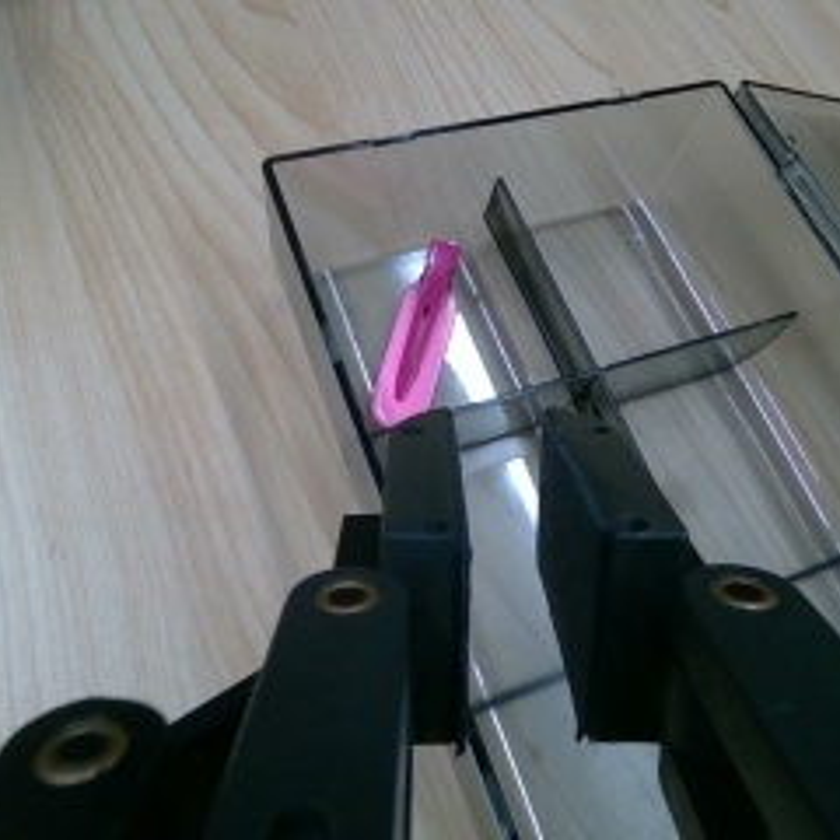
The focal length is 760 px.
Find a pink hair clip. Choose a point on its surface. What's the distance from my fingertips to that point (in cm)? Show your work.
Where the fingertips would meet: pixel (492, 464), depth: about 11.2 cm
Pink hair clip: pixel (421, 330), depth: about 19.7 cm
Forward = object depth - fingertip depth = 19.7 - 11.2 = 8.5 cm
Right of the fingertips: about -1.2 cm
Down from the fingertips: about -2.9 cm
Straight-line distance = sqrt(forward^2 + right^2 + down^2) = sqrt(8.5^2 + (-1.2)^2 + (-2.9)^2) = 9.1 cm
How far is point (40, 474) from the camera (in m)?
0.176
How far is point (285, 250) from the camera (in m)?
0.167
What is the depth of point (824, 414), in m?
0.207
